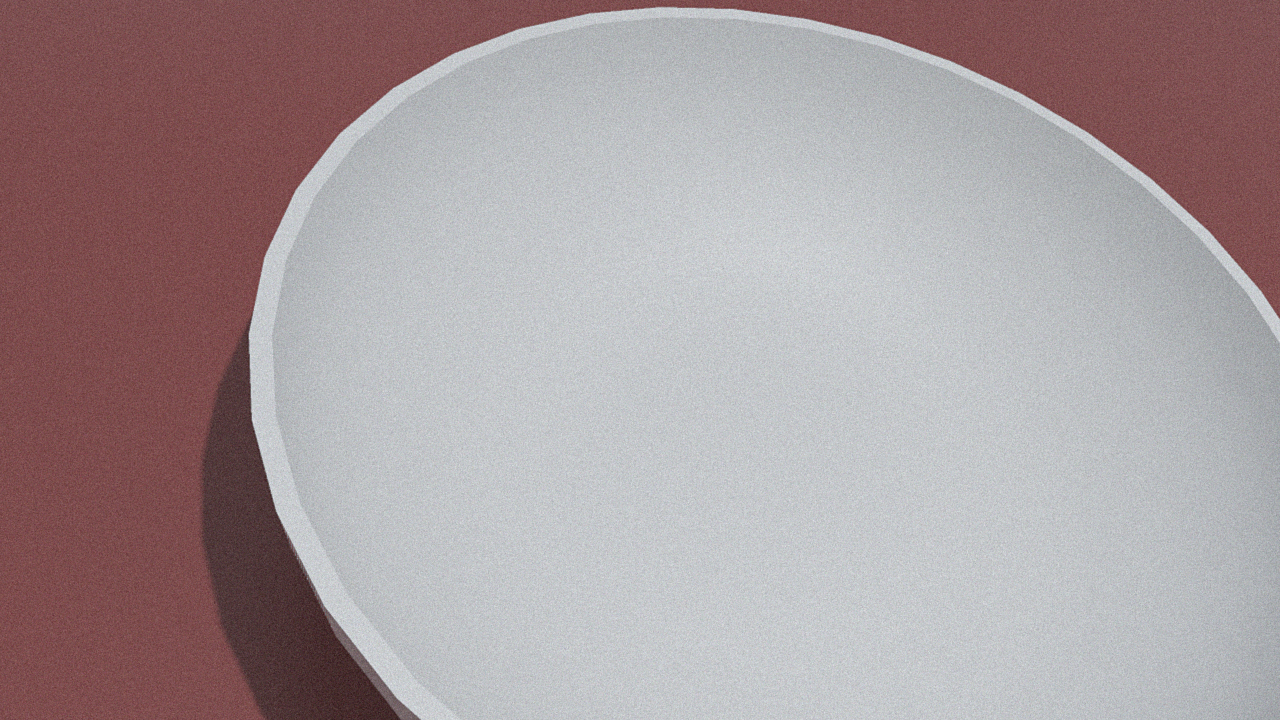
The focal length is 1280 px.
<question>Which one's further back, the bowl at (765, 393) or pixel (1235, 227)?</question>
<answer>Pixel (1235, 227) lies farther out.</answer>
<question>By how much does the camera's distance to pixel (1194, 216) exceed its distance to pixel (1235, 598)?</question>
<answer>0.104 m more distance.</answer>
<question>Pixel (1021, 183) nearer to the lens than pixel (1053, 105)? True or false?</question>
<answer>true</answer>
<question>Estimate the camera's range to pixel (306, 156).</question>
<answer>It's about 0.262 m away.</answer>
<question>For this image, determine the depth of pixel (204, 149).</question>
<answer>0.258 m from the camera.</answer>
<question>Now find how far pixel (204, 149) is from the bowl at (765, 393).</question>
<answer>About 0.123 m.</answer>
